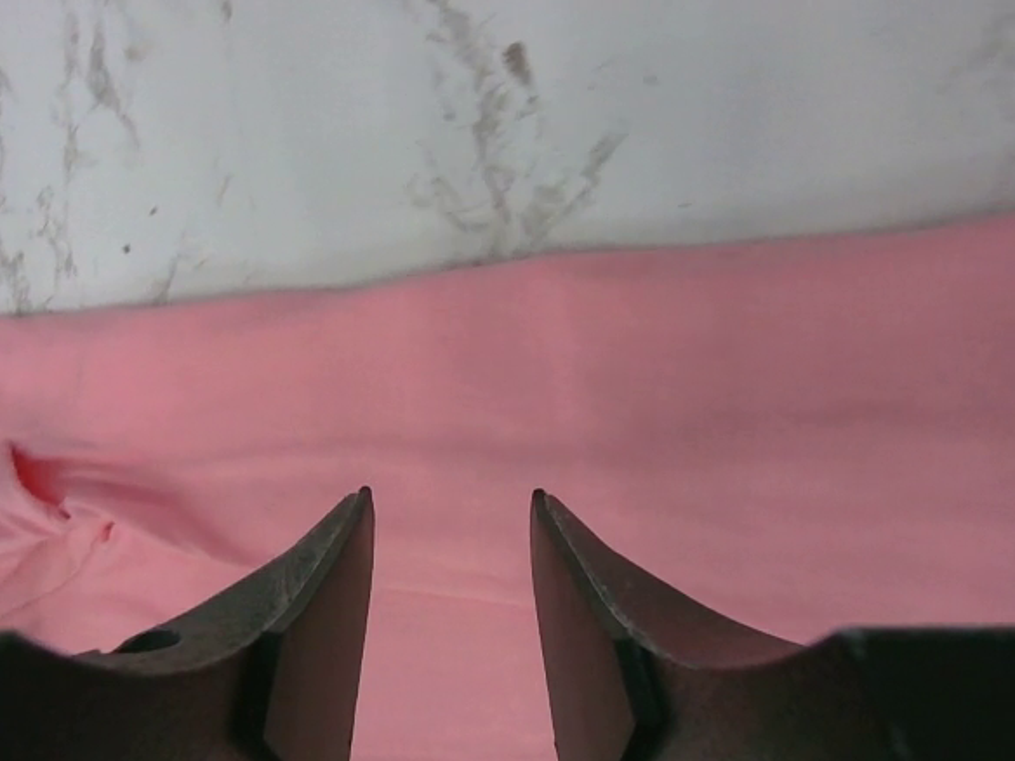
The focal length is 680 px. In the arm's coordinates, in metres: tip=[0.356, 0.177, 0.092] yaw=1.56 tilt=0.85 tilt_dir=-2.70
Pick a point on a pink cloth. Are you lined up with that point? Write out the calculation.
Pink cloth: at (781, 421)
Going straight down, the gripper lands at: (562, 452)
Gap right in the picture ≈ 0.064 m
Gap up in the picture ≈ 0.014 m
Picture right, in the arm's axes = (cos(yaw), sin(yaw)) = (cos(1.56), sin(1.56)) = (0.011, 1.000)
Picture up, in the arm's axes = (-sin(yaw), cos(yaw)) = (-1.000, 0.011)
Move = gap right × picture right + gap up × picture up = 0.064 × (0.011, 1.000) + 0.014 × (-1.000, 0.011) = (-0.013, 0.064) m
New position = tip + move = (0.356, 0.177) + (-0.013, 0.064) = (0.343, 0.241) m
Distance to move = √((-0.013)² + 0.064²) = 0.065 m
Lined up (within 0.02 m)? 0.065 ≥ 0.02, so no
